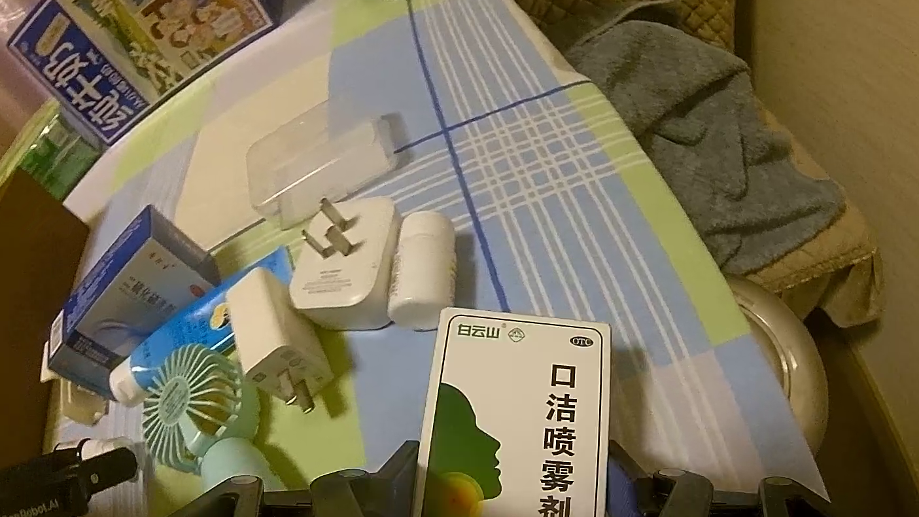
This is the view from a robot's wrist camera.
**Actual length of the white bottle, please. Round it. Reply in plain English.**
Around 2 inches long.

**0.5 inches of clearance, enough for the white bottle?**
No.

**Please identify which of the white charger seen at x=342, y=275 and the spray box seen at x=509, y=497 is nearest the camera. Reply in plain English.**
The spray box, I think.

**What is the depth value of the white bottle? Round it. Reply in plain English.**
It's 8 inches away.

